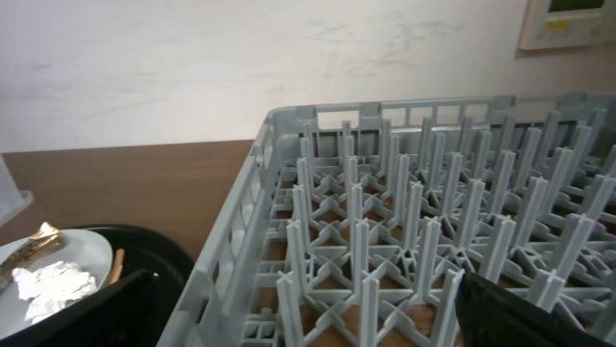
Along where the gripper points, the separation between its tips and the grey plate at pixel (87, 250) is 0.214 m.
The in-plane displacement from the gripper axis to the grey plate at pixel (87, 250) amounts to 0.253 m to the left and 0.158 m down.
